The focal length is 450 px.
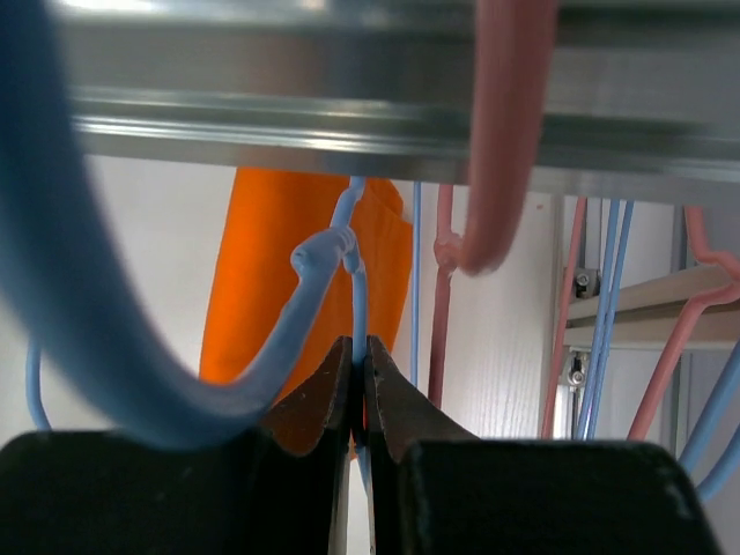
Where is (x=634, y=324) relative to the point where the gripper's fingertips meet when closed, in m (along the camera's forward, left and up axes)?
(0.132, -0.169, -0.007)

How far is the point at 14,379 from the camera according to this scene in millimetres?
577

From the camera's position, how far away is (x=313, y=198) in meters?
0.28

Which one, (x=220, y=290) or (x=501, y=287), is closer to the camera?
(x=220, y=290)

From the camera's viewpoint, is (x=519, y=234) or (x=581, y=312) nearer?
(x=581, y=312)

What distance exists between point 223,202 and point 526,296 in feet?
1.25

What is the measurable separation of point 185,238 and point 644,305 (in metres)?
0.50

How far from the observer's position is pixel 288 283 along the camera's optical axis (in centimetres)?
26.2

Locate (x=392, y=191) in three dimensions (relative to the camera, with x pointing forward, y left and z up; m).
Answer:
(0.472, -0.023, 0.094)

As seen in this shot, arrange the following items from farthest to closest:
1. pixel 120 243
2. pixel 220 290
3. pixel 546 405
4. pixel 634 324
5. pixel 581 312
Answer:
pixel 120 243, pixel 546 405, pixel 581 312, pixel 634 324, pixel 220 290

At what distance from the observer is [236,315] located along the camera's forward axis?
0.805 ft

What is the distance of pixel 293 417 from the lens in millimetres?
82

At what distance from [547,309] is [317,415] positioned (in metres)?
0.46

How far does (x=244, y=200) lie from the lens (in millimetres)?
254

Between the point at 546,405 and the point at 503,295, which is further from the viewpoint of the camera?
the point at 503,295

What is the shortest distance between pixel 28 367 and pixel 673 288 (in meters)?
0.68

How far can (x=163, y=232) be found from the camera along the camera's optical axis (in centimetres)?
57.3

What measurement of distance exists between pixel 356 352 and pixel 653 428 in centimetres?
47.9

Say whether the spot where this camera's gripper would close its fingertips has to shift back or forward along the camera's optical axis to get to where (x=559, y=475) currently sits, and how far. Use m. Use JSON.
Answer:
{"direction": "back", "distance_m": 0.117}

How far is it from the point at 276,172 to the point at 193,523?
0.795 ft

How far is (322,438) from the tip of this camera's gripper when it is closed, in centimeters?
7.8

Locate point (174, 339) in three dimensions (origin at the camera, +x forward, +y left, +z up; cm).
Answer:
(55.2, 24.0, -7.1)

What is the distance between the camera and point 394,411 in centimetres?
8.6

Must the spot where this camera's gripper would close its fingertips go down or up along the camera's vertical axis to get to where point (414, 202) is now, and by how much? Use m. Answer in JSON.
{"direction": "up", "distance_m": 0.110}

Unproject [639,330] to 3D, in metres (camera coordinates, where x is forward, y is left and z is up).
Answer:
(0.272, -0.164, -0.030)

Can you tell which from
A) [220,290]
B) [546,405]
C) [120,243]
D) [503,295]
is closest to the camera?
[220,290]

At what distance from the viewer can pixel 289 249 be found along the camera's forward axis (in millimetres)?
260
